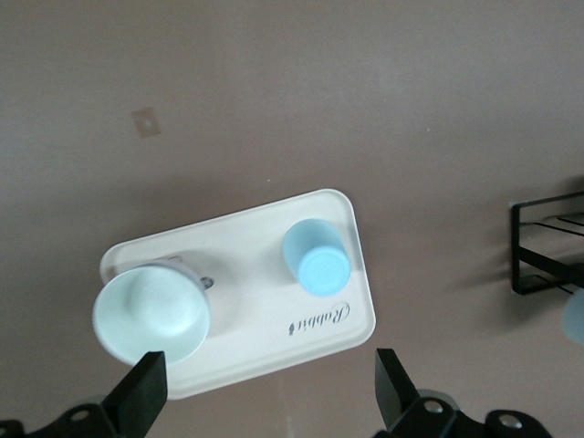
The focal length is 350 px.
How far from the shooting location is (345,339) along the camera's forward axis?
0.480 metres

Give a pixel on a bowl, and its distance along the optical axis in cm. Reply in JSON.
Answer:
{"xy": [151, 315], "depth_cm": 42.0}

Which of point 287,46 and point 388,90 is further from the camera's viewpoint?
point 388,90

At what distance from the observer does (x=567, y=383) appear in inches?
21.82

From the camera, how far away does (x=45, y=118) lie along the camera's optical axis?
0.371 m

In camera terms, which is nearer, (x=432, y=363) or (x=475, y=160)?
(x=475, y=160)

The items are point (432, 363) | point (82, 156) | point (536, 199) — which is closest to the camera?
point (82, 156)

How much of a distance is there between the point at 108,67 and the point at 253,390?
43.1cm

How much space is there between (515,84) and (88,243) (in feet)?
1.787

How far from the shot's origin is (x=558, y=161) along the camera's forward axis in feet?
1.515

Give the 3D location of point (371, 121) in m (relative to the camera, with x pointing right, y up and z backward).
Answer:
(0.091, 0.120, -0.417)

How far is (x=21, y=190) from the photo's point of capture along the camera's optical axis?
38.4cm

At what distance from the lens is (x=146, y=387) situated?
0.130m

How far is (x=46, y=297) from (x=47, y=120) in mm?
204

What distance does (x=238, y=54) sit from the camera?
14.99 inches

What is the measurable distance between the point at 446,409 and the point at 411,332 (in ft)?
1.387

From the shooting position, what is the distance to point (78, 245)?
406 mm

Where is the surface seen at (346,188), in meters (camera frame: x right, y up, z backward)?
(0.063, 0.042, -0.433)
